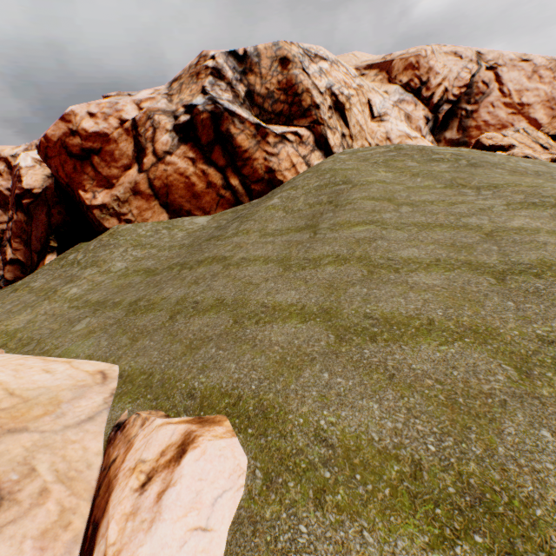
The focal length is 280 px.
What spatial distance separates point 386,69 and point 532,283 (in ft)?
149

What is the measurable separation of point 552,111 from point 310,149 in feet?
134

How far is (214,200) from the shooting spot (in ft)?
79.9

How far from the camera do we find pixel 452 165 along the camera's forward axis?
18375mm

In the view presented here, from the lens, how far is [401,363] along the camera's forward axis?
505cm

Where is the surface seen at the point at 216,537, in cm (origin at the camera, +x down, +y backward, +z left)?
(312, -335, 74)

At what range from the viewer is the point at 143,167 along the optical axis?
23.5 m

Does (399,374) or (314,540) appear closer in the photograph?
(314,540)

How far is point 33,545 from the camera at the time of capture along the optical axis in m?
3.74

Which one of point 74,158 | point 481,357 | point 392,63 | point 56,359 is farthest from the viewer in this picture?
point 392,63

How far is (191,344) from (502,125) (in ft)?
175

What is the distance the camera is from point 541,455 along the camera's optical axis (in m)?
3.37

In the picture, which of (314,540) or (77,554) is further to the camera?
(77,554)

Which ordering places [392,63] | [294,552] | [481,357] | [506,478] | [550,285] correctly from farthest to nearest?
[392,63]
[550,285]
[481,357]
[506,478]
[294,552]

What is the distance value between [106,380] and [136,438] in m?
3.26

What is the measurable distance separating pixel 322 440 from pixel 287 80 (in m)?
29.1

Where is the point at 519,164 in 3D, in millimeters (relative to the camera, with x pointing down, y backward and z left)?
(-7379, -18094, -15747)

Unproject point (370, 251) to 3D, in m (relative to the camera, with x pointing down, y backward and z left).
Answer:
(-0.91, -9.56, -3.18)

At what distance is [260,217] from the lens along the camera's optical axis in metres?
16.6

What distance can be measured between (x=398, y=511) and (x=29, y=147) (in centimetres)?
5569

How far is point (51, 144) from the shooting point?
2439cm

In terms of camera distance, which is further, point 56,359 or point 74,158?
point 74,158

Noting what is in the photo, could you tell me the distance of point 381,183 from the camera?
16203 millimetres
